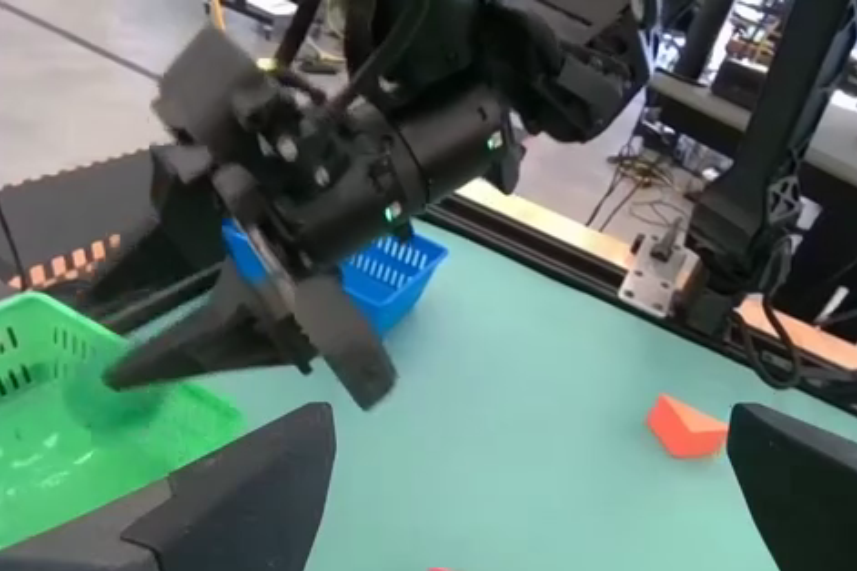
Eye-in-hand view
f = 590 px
**Question:** If x were measured leftward from the right edge, which of the green bin at (x=22, y=446) and the image centre would have the higher x, the object or the centre? Return JSON.
**Answer:** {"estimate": "the object"}

**Question:** Assuming x increases rightward, does the green bin at (x=22, y=446) have a smaller x-coordinate than the image's centre pixel? Return JSON.
**Answer:** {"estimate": "yes"}

